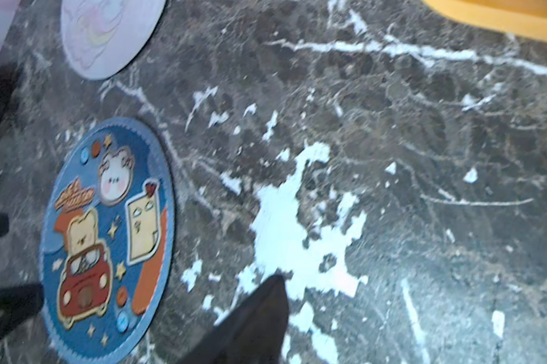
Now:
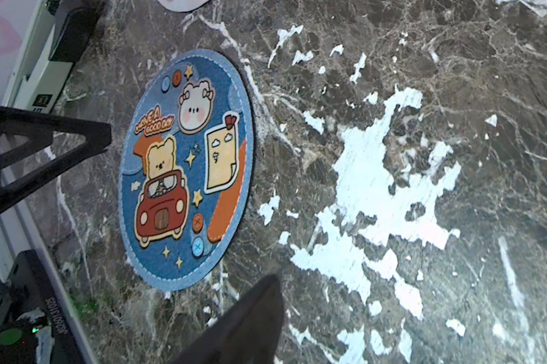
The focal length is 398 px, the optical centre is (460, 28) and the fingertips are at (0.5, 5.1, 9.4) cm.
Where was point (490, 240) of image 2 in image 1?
[394, 283]
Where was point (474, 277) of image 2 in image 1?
[381, 320]
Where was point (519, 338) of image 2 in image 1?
out of view
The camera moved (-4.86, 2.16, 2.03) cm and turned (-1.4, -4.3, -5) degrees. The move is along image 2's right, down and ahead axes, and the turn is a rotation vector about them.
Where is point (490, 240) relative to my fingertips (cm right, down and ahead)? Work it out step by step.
Same point in image 1: (394, 283)
Lens distortion: small
Without the rotation = (394, 283) rotated by (1.4, 4.3, 5) degrees = (404, 261)
Parallax in x = 404 - 490 = -86 px
Pixels from centre = 404 - 460 = -56 px
Depth = (focal length × move right - pixels from centre × move ahead) / parallax = (398 × (-4.86) - (-56) × 2.03) / (-86) = (-1934.28 - (-113.68)) / (-86) = -1820.6 / (-86) = 21.2 cm
Right of the camera ≈ 1.6 cm
Down from the camera ≈ 10.5 cm
Offset = (right, down, depth) - fingertips = (1.6, 10.5, 21.2) - (0.5, 5.1, 9.4) = (1.1, 5.4, 11.8) cm
Between the fingers? no
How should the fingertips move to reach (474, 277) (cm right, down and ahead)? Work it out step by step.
Same point in image 1: (381, 320)
Lens distortion: small
Without the rotation = (381, 320) rotated by (1.4, 4.3, 5) degrees = (389, 295)
Parallax in x = 389 - 474 = -85 px
Pixels from centre = 389 - 460 = -71 px
Depth = (focal length × move right - pixels from centre × move ahead) / parallax = (398 × (-4.86) - (-71) × 2.03) / (-85) = (-1934.28 - (-144.13)) / (-85) = -1790.15 / (-85) = 21.1 cm
Right of the camera ≈ 0.7 cm
Down from the camera ≈ 12.4 cm
Offset = (right, down, depth) - fingertips = (0.7, 12.4, 21.1) - (0.5, 5.1, 9.4) = (0.2, 7.3, 11.7) cm
Between the fingers? no
